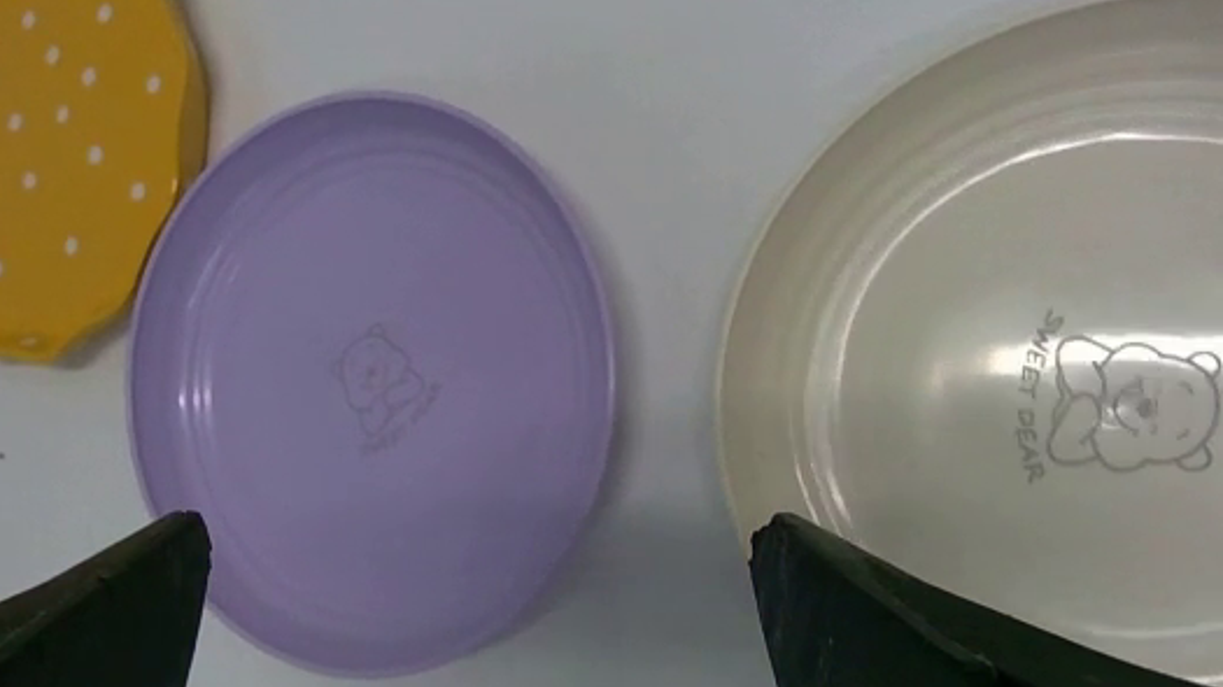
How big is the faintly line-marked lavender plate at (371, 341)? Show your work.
Actual span ≈ 19.5 cm
Edge pixels: (372, 94), (372, 674)
Span in the image = 674 - 94 = 580 px
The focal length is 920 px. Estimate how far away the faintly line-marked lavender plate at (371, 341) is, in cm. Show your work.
Depth = focal length * actual span / span in the image = 920 * 19.5 / 580 = 30.9 cm
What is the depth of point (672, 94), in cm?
28.9
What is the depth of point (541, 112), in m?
0.308
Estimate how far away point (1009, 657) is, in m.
0.086
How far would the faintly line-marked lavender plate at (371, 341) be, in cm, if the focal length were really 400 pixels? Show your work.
Depth = focal length * actual span / span in the image = 400 * 19.5 / 580 = 13.4 cm
